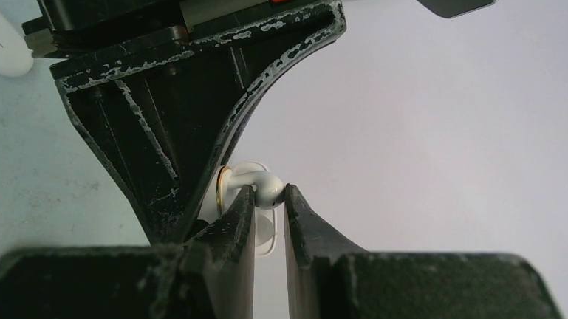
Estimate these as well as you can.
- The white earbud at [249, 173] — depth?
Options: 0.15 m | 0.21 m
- 0.15 m
